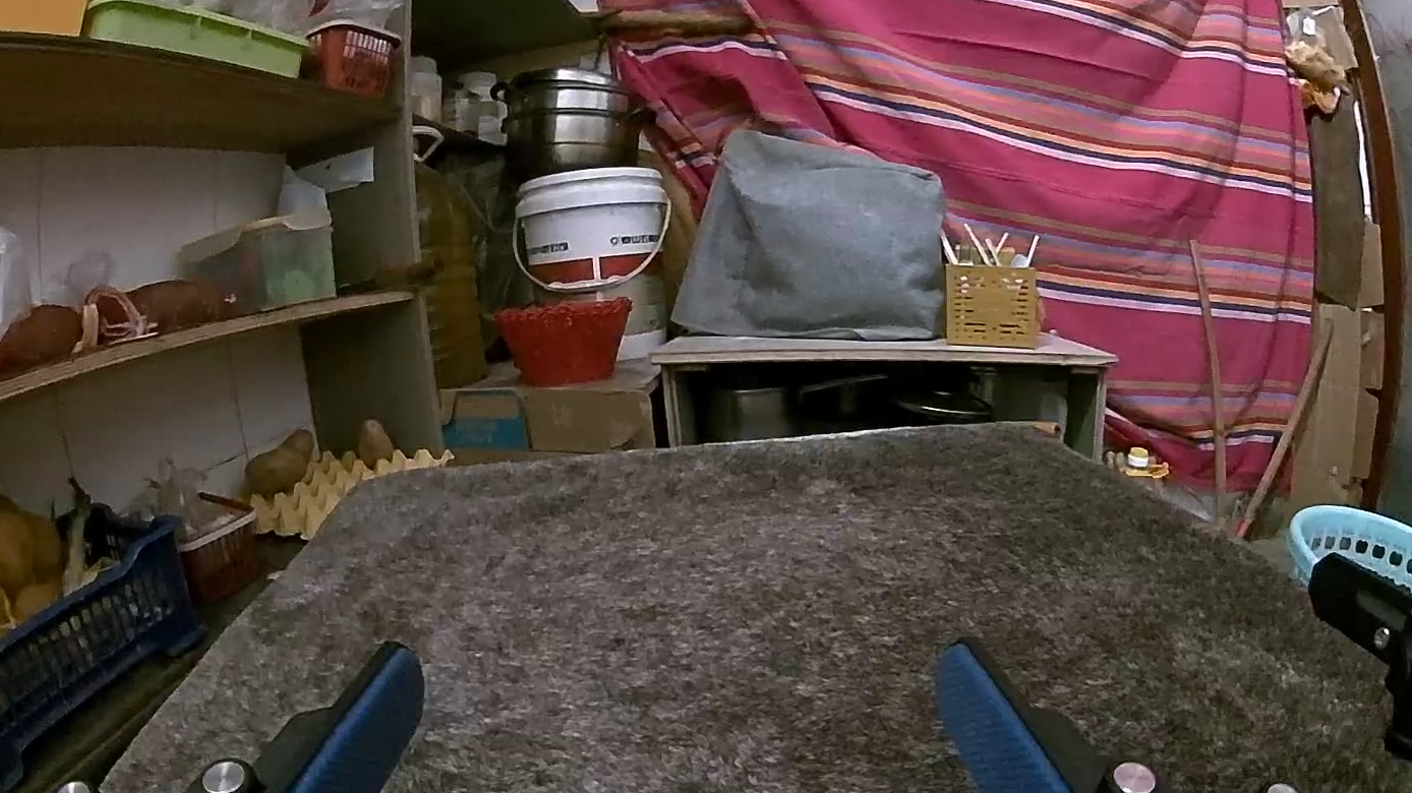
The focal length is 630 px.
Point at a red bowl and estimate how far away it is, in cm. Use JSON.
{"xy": [572, 340], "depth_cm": 96.5}
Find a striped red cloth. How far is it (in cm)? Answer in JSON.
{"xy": [1035, 14], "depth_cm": 93.6}
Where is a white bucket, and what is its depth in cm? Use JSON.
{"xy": [594, 225], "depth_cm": 109.5}
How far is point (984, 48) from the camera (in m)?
1.019
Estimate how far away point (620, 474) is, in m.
0.571
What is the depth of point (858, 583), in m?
0.370
